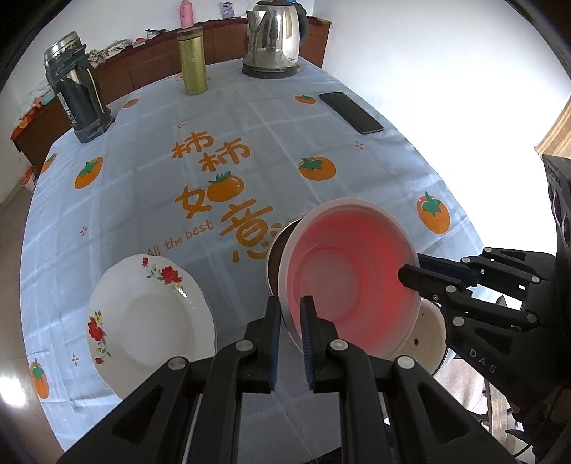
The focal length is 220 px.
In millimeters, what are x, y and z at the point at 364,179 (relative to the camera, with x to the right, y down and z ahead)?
(129, -111, 339)

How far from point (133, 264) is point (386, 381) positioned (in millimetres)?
261

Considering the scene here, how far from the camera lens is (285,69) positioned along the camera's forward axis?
1.480ft

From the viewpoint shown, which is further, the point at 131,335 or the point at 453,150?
the point at 453,150

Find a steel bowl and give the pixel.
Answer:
(277, 257)

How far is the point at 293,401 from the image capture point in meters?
0.206

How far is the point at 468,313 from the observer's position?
0.294ft

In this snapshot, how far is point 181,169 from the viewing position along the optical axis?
0.316 metres

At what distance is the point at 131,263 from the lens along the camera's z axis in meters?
0.208

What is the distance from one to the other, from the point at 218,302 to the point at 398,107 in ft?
5.960

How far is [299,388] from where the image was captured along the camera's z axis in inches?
8.40

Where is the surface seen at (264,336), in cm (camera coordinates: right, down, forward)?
(-1.0, 3.8, 8.7)

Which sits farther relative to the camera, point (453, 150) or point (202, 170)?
point (453, 150)

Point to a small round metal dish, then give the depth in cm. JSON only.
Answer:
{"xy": [430, 332], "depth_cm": 22.7}

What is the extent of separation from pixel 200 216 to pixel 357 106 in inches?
16.90

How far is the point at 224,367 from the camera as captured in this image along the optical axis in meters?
0.066

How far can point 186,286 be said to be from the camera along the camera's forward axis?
20.8cm

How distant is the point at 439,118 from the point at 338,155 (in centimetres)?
133.9

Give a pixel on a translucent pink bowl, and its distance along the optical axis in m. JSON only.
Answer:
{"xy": [346, 282], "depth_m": 0.185}
